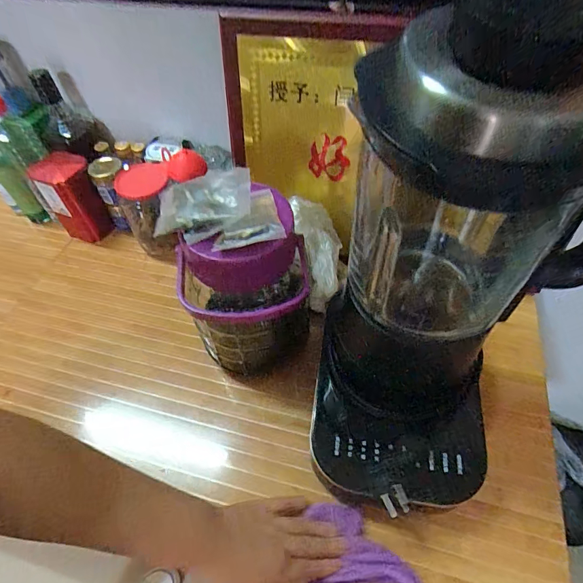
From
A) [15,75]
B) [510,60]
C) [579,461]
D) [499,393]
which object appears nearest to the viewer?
[510,60]

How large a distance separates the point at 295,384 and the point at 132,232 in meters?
0.43

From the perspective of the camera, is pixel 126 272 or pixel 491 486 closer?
pixel 491 486

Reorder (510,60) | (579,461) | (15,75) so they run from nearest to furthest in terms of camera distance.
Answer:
(510,60), (15,75), (579,461)

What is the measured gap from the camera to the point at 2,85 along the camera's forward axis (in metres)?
0.64

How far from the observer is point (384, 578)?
390mm

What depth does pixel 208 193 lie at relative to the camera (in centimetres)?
38.2

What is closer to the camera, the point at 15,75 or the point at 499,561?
the point at 499,561

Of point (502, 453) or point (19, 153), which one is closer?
point (502, 453)

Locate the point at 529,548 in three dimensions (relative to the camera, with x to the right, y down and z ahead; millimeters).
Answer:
(259, 279, 420)

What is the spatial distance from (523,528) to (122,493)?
0.42 m

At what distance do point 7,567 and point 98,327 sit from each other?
91.4 centimetres

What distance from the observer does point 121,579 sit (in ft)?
3.28

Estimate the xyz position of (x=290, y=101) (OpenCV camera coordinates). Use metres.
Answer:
(-0.001, -0.253, 0.513)

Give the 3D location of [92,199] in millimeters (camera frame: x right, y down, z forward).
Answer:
(-356, -164, 689)

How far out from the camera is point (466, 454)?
399 mm

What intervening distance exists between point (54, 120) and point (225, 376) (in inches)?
20.97

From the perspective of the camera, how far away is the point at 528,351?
56.0 centimetres

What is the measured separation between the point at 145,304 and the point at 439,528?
520 millimetres

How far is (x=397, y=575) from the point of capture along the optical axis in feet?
1.29

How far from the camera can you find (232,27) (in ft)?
1.63

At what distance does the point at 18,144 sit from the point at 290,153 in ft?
1.60

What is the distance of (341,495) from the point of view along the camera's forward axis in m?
0.45
